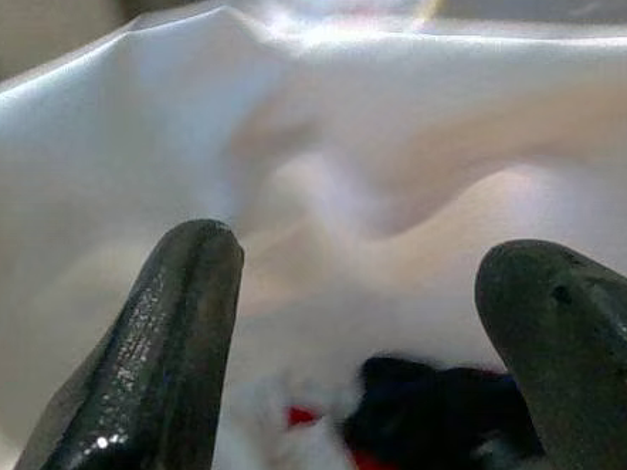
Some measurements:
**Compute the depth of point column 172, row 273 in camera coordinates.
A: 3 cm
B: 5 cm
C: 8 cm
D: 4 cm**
C: 8 cm

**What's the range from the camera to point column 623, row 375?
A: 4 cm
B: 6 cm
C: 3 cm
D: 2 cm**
B: 6 cm

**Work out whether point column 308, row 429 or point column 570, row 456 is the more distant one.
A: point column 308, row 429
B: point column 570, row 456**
A: point column 308, row 429

